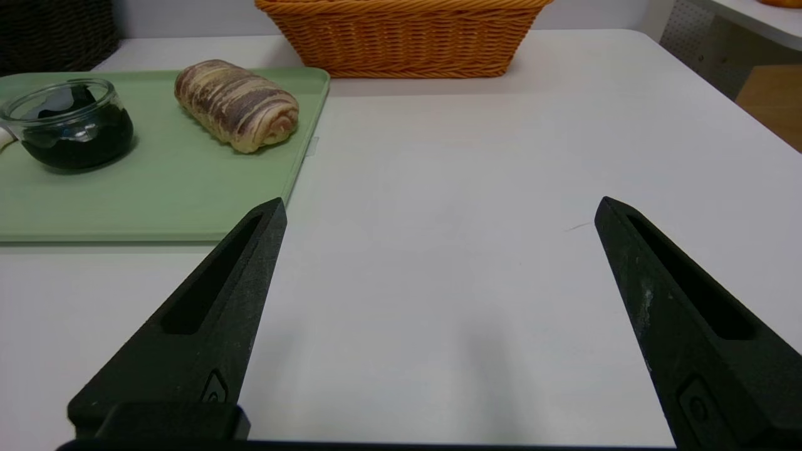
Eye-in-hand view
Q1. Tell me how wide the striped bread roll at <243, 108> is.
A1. 6.4 cm

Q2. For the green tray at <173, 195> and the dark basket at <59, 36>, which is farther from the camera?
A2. the dark basket

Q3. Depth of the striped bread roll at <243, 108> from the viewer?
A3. 32.5 cm

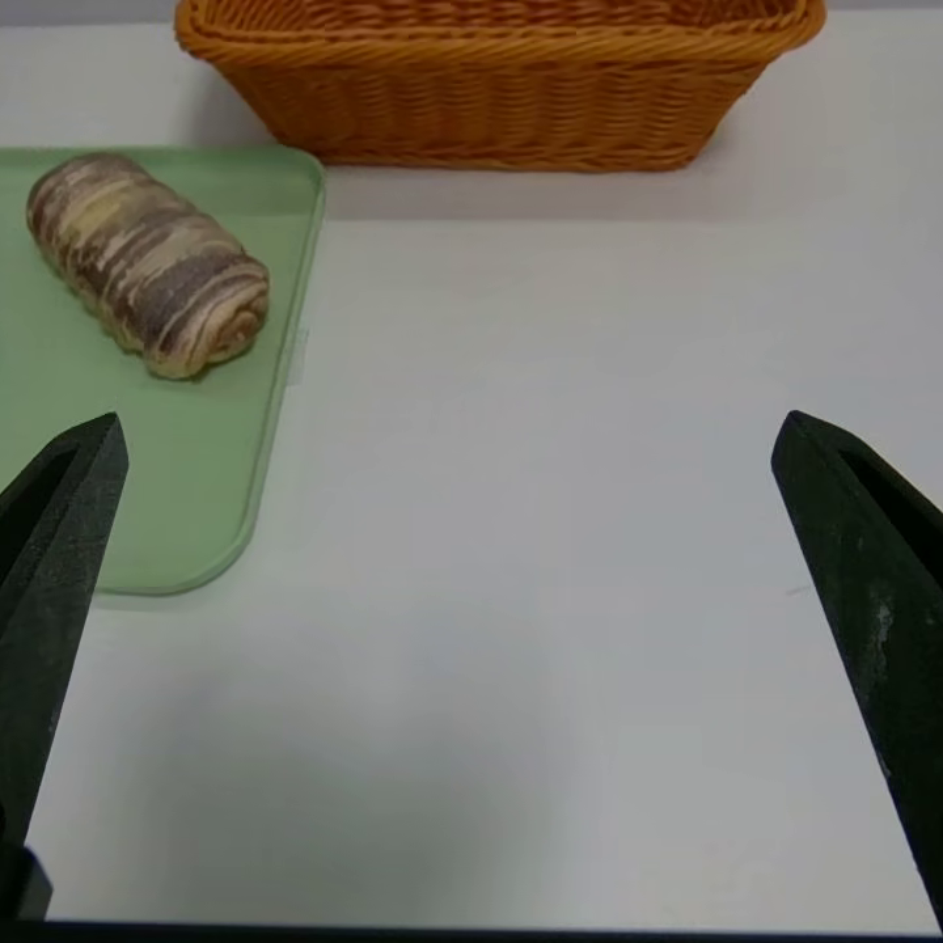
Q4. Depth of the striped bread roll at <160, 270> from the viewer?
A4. 36.3 cm

